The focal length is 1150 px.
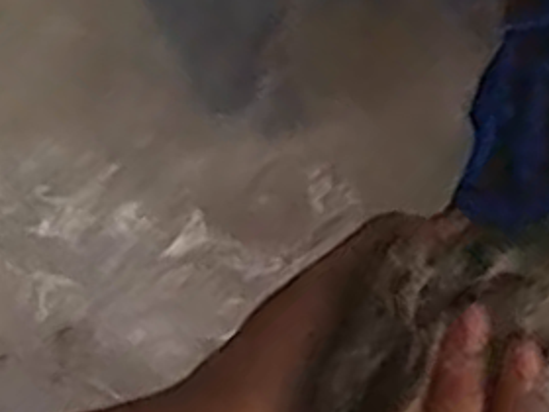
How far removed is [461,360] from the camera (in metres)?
0.358

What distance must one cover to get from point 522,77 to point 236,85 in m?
0.250

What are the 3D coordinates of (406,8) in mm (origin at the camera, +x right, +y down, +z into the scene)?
(87, -129, 748)

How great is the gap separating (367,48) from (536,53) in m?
0.159

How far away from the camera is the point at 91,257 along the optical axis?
0.615 metres

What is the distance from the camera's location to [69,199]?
0.590 metres

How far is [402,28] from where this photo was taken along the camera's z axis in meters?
0.732

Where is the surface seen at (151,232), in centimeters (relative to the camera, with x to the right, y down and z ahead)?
(-6.5, 1.4, 61.7)

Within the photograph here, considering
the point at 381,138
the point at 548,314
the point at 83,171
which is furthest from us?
the point at 381,138

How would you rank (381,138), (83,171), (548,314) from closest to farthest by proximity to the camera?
(548,314) < (83,171) < (381,138)

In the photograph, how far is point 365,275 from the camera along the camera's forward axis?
331mm

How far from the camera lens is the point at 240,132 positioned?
0.633 meters

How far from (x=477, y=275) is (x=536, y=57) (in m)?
0.460

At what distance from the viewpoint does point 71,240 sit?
60.3 cm

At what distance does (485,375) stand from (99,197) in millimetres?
285

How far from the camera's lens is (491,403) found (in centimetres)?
36.4

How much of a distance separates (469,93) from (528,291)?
1.314 ft

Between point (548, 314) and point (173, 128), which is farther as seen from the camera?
point (173, 128)

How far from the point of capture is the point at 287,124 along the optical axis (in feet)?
2.135

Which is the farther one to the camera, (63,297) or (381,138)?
(381,138)

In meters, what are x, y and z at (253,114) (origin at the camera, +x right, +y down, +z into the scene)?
(-0.011, -0.051, 0.637)

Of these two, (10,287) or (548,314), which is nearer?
(548,314)

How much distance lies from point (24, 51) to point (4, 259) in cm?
10.8
